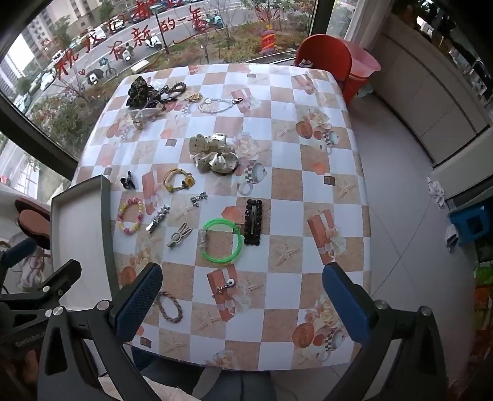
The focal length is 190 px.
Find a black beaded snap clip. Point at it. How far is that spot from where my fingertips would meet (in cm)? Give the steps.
Where the fingertips would meet: pixel (243, 263), depth ≈ 12.9 cm
Black beaded snap clip: pixel (254, 206), depth ≈ 34.1 cm
Forward = object depth − fingertip depth = 34.1 − 12.9 = 21.2 cm
Right of the fingertips ≈ 2.2 cm
Down from the fingertips ≈ -4.4 cm
Total distance = √(forward² + right² + down²) = √(21.2² + 2.2² + (-4.4)²) = 21.8 cm
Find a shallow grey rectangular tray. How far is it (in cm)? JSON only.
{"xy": [81, 229], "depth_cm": 33.0}
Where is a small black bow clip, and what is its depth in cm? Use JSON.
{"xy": [127, 183], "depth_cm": 35.2}
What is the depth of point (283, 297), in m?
0.302
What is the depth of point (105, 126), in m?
0.411
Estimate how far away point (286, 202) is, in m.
0.347
